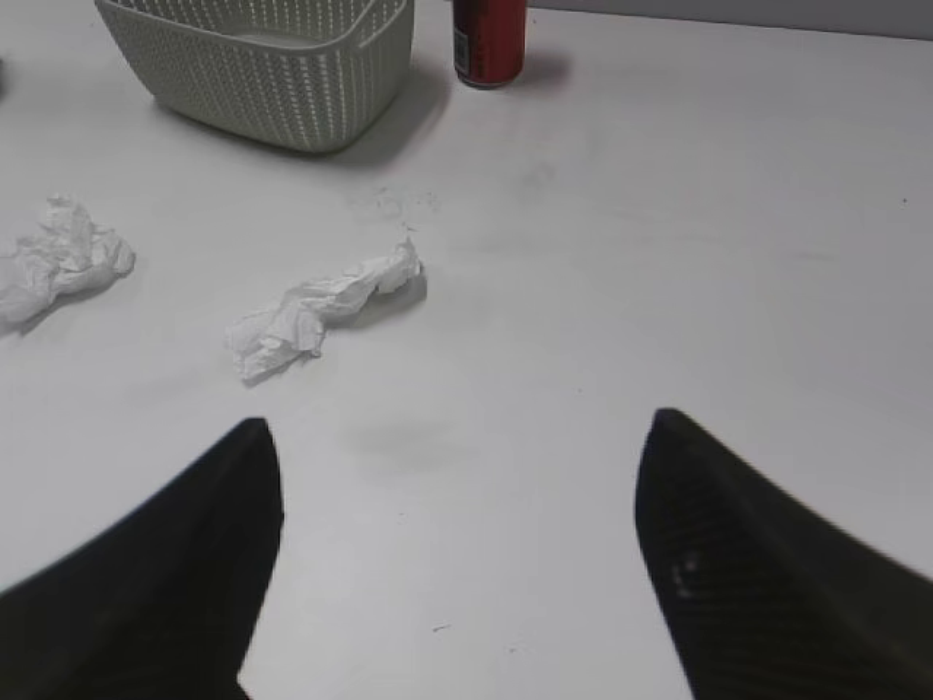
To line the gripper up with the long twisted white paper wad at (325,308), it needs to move 2.8 inches to the left.
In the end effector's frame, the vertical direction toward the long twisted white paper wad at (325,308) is down.
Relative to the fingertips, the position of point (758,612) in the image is lower.
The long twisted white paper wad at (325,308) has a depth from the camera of 15.8 inches.
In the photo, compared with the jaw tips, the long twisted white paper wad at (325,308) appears higher.
